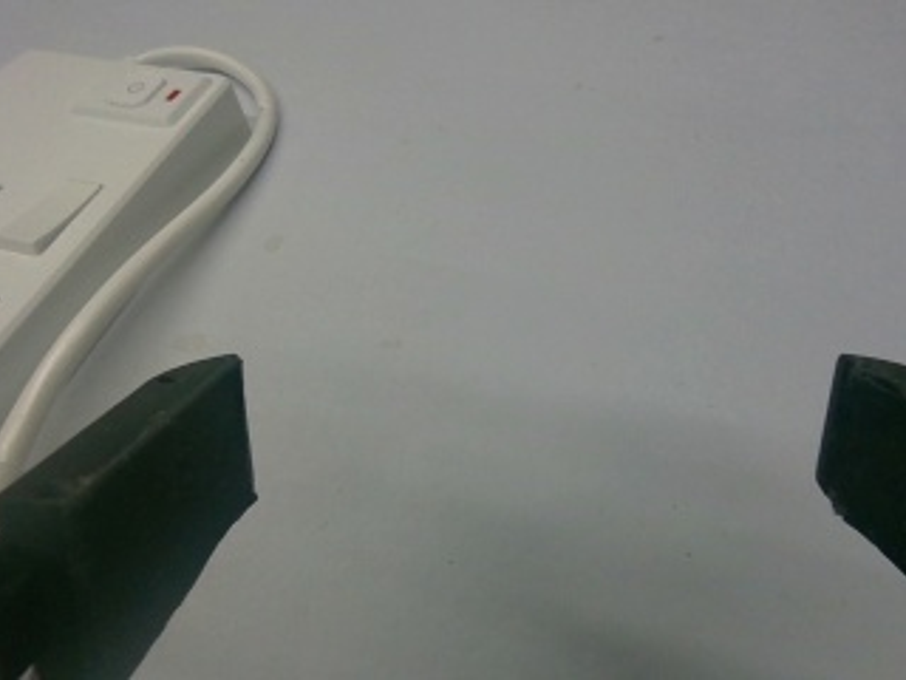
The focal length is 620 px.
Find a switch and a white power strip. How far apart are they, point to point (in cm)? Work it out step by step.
Switch: pixel (32, 233), depth ≈ 16.7 cm
White power strip: pixel (49, 174), depth ≈ 18.5 cm
Difference in the image plane ≈ 2.3 cm
Depth difference = 18.5 - 16.7 = 1.8 cm
Distance = √(difference in the image plane² + depth difference²) = √(2.3² + 1.8²) = 2.9 cm
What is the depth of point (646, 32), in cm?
26.9
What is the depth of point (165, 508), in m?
0.071
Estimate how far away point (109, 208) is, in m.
0.176
